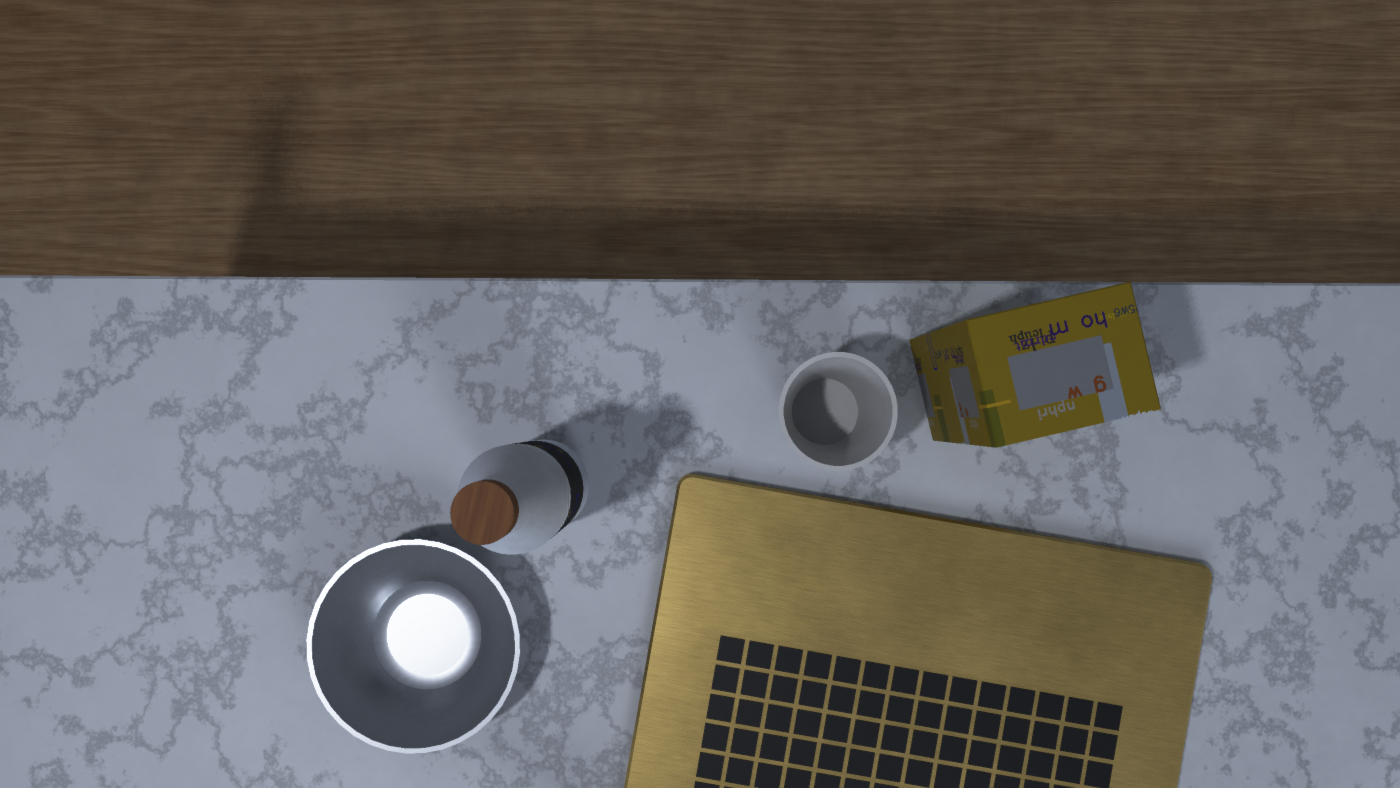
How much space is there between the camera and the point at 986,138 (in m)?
1.657

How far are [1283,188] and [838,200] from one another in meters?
0.590

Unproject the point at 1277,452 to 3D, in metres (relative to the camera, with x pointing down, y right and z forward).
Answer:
(0.038, 0.379, 0.820)

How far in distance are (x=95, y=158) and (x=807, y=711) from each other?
1.324 metres

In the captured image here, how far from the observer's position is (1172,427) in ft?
2.690

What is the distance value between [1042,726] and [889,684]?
10.2 centimetres

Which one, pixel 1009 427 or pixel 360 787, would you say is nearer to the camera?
pixel 1009 427

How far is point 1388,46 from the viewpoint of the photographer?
1659mm

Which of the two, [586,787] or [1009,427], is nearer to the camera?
[1009,427]

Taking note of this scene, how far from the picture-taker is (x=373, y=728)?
0.782 meters

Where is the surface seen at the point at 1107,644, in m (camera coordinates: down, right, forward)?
(0.162, 0.263, 0.806)

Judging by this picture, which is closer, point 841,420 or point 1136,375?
point 1136,375

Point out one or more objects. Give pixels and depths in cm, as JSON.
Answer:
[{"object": "box", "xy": [1036, 369], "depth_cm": 64.3}, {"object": "bowl", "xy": [413, 646], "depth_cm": 81.3}]

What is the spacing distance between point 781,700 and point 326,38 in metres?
1.217

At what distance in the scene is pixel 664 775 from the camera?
2.639 feet

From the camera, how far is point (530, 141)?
1.657m

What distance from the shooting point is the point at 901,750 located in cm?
80.4

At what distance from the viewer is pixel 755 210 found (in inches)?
65.17
